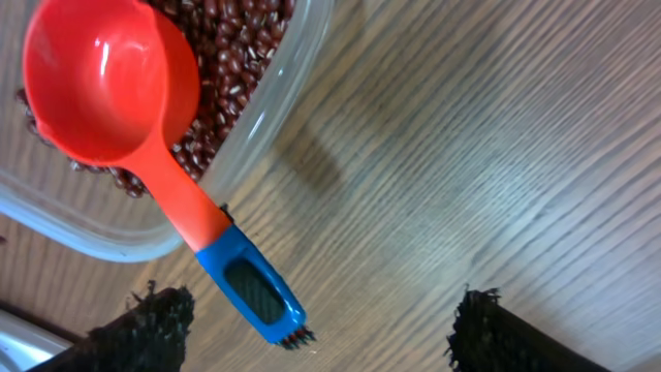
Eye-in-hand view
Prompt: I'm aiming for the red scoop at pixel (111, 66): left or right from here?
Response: Left

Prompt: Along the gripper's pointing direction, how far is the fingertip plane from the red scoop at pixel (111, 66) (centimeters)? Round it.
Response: 8 cm

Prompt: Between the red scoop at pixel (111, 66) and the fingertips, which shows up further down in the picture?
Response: The fingertips

